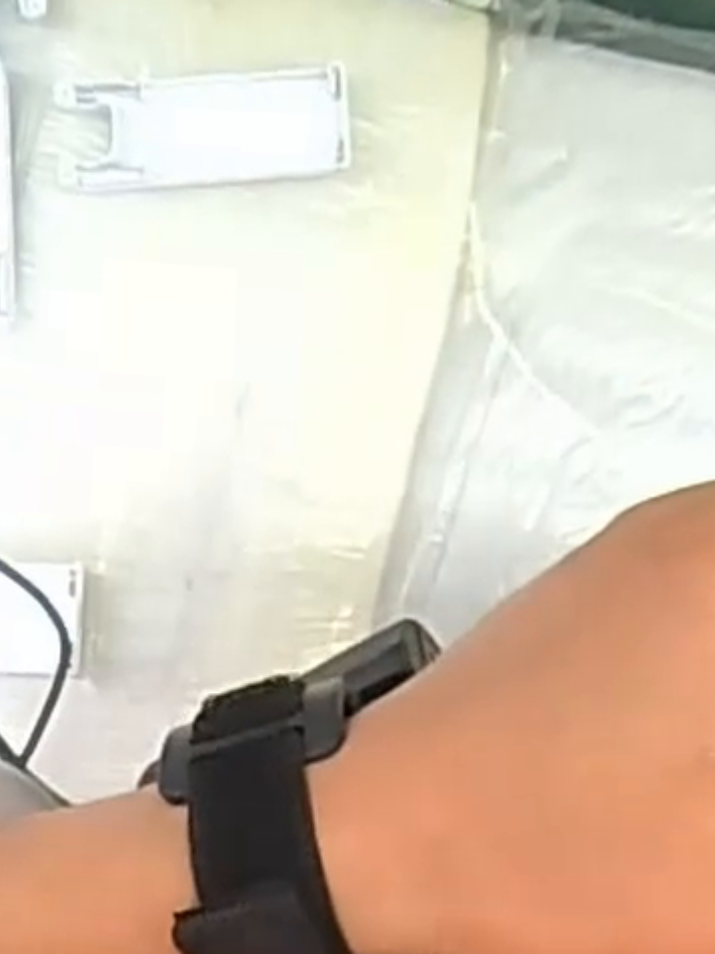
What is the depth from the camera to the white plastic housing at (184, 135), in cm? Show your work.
Edges: (59, 159), (351, 138)
Actual size across the line of sight ≈ 11.0 cm
Size in pixels = sqrt((351 - 59)^2 + (159 - 138)^2) = 293 px
Focal length ≈ 1380 px
Depth = focal length * actual size / size in pixels = 1380 * 11.0 / 293 = 51.8 cm
